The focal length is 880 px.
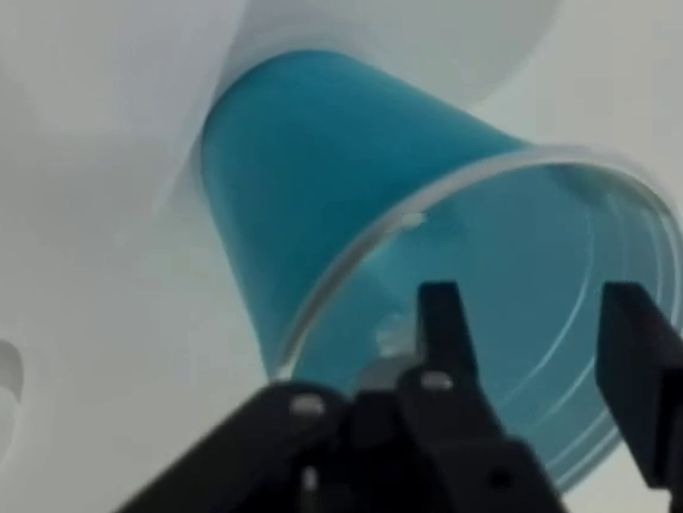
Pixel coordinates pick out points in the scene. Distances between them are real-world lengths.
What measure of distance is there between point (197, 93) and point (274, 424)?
0.14 meters

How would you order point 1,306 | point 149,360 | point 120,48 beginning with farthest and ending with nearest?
point 149,360 → point 1,306 → point 120,48

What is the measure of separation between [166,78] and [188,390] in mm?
106

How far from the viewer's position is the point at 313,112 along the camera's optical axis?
0.20m

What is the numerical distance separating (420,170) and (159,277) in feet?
0.42

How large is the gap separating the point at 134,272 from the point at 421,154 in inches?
4.87

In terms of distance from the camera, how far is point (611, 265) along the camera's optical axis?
184 mm

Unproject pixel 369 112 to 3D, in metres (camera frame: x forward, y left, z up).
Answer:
(0.190, -0.006, 0.031)

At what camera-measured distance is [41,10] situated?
0.696 ft

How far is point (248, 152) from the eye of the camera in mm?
209

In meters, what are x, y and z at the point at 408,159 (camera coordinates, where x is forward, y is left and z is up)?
(0.162, -0.012, 0.018)

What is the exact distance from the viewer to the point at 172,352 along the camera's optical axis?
0.28 metres

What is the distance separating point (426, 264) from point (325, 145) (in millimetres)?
57

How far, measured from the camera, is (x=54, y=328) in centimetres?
25.8

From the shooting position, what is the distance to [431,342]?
0.464ft

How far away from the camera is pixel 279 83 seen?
0.22 m

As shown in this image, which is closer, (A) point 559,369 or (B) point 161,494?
(B) point 161,494

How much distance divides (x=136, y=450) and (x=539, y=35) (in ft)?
0.61

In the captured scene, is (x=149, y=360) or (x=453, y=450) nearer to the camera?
(x=453, y=450)

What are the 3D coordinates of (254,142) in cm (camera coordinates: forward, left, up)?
(21.0, 2.1, 2.7)

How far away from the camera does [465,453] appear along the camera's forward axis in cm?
10.2

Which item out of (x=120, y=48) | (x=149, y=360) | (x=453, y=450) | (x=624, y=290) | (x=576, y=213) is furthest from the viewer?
(x=149, y=360)

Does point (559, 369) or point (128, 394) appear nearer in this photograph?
point (559, 369)
